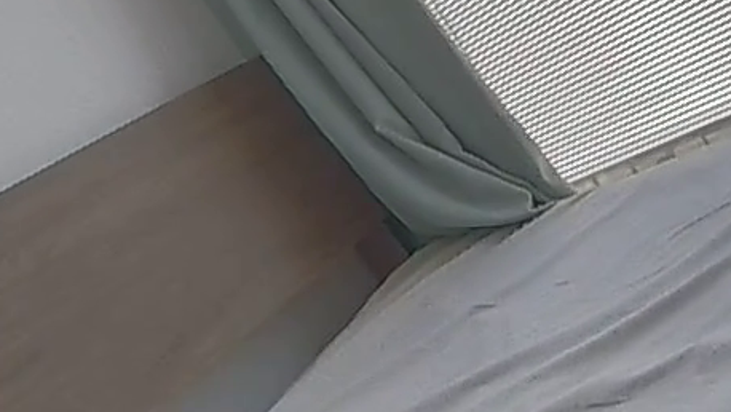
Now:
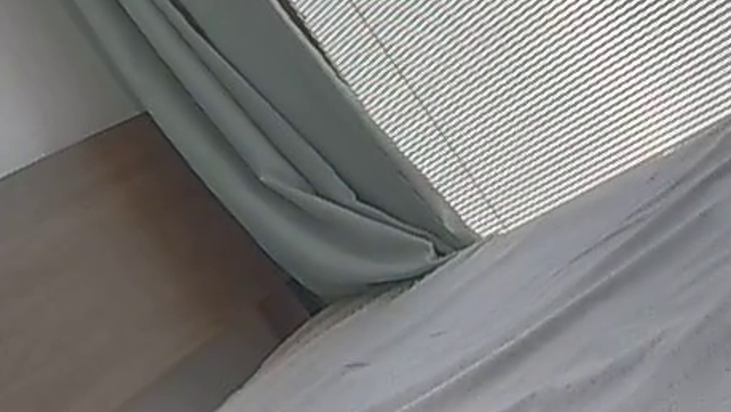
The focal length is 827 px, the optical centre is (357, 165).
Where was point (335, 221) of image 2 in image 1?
[440, 167]
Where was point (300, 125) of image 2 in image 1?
[412, 77]
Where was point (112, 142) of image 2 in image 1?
[230, 86]
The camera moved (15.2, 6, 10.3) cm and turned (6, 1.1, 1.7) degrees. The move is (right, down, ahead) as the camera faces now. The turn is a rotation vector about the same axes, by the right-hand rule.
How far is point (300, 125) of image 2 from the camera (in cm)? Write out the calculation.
Match in image 1: (412, 77)
Lens distortion: small
With the camera's turn undone = (412, 77) rotated by (-6, -1.1, -1.7) degrees = (394, 163)
Disparity in x = 394 - 300 = 94 px
Pixels from centre = 394 - 357 = 37 px
Depth = (focal length · move right - pixels from centre · move ahead) / disparity = (827 · 15.2 - 37 · 10.3) / 94 = (12570.4 - 381.1) / 94 = 12189.3 / 94 = 129.7 cm
